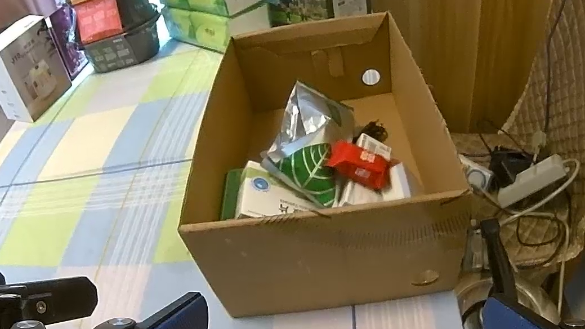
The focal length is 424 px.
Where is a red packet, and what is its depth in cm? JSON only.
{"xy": [360, 163], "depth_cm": 38.9}
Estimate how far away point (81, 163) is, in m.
0.577
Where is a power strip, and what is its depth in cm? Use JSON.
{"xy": [533, 180], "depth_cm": 77.0}
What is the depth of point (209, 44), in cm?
74.9
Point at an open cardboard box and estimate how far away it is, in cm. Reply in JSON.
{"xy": [324, 257], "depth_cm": 31.6}
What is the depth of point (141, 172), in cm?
54.4
